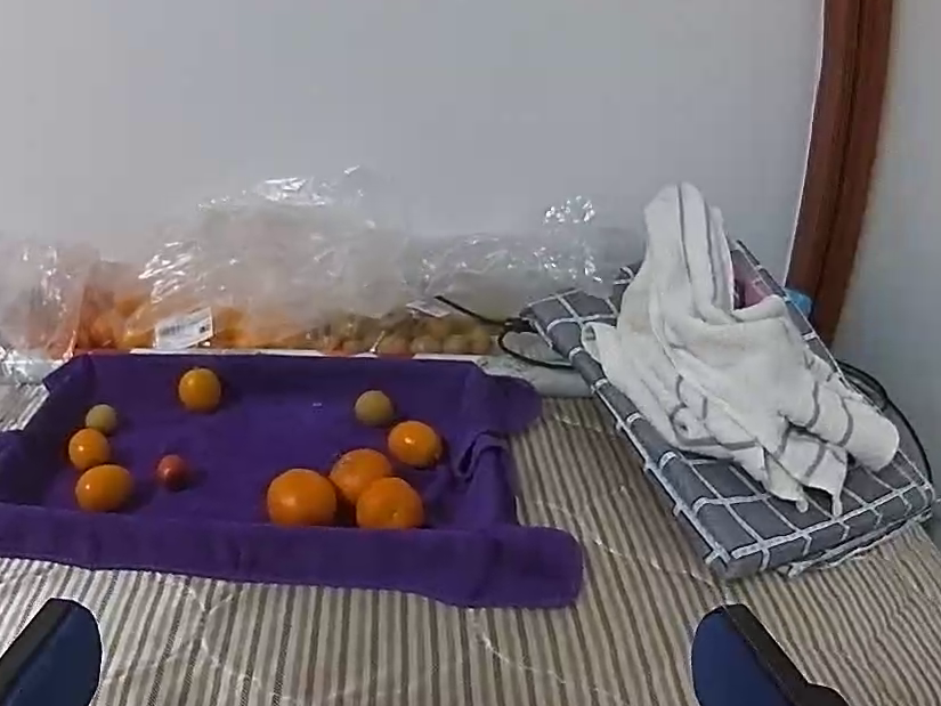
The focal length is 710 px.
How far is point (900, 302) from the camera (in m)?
0.55
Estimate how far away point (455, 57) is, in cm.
58.8
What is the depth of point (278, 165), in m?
0.64
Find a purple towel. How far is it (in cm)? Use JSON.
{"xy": [284, 414], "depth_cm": 54.5}
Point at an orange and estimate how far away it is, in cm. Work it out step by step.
Location: (303, 496)
Edge pixels: (266, 497), (338, 497)
Size in pixels = 338 - 266 = 72 px
Actual size ≈ 4.3 cm
Distance from the camera = focal length * actual size / size in pixels = 710 * 4.3 / 72 = 42.4 cm
